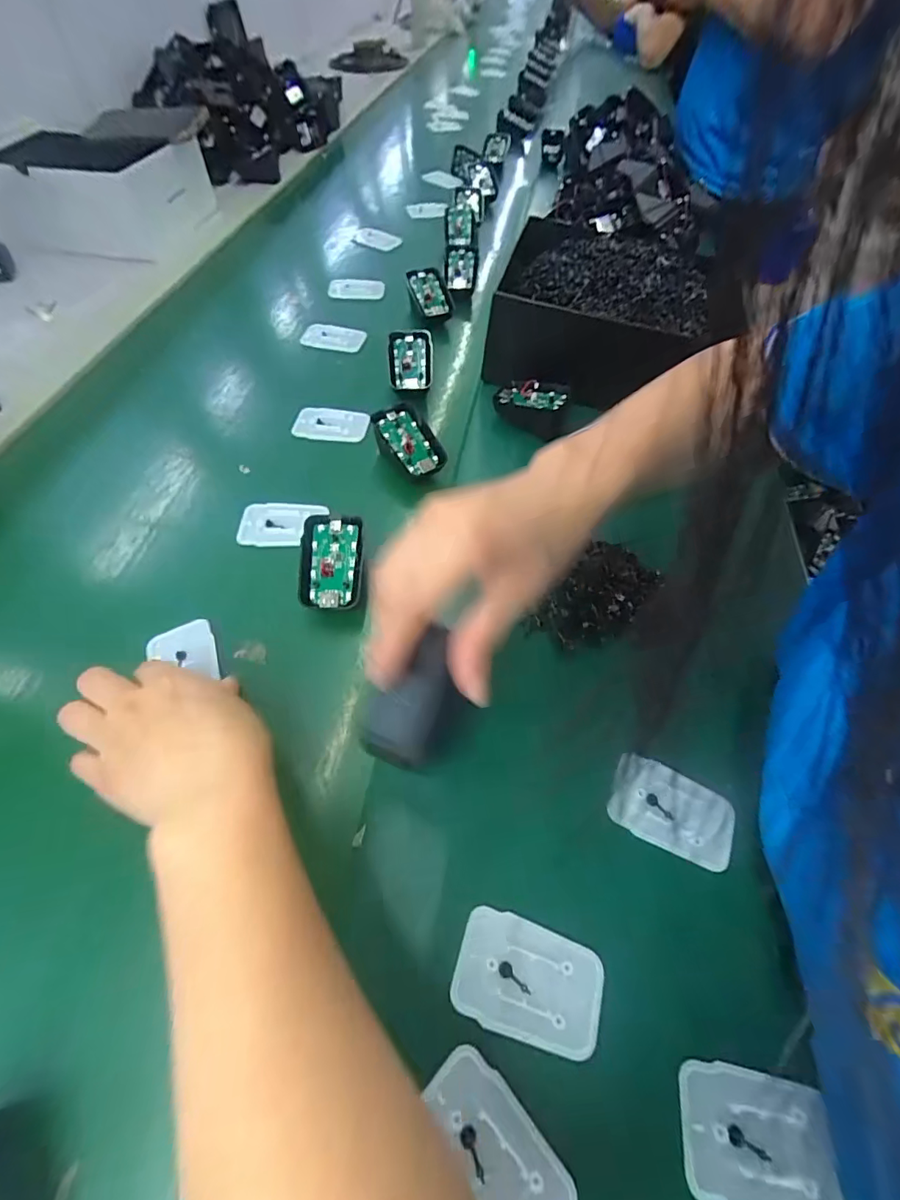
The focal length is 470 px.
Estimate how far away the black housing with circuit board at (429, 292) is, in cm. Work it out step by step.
Opposite edges: (421, 269), (438, 323)
Real size ≈ 6.7 cm
Size in pixels = √((438 − 421)² + (323 − 269)²) = 57 px
Depth = focal length × real size / size in pixels = 470 × 6.7 / 57 = 55.2 cm
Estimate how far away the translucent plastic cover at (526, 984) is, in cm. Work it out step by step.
Opposite edges: (458, 955), (601, 1008)
Real size ≈ 7.4 cm
Size in pixels = √((601 − 458)² + (1008 − 955)²) = 153 px
Depth = focal length × real size / size in pixels = 470 × 7.4 / 153 = 22.7 cm
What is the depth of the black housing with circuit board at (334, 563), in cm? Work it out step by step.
Opposite edges: (333, 517), (328, 612)
Real size ≈ 6.8 cm
Size in pixels = √((333 − 328)² + (612 − 517)²) = 95 px
Depth = focal length × real size / size in pixels = 470 × 6.8 / 95 = 33.6 cm
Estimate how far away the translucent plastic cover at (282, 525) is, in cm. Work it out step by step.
Opposite edges: (242, 513), (329, 513)
Real size ≈ 7.1 cm
Size in pixels = 329 − 242 = 87 px
Depth = focal length × real size / size in pixels = 470 × 7.1 / 87 = 38.4 cm
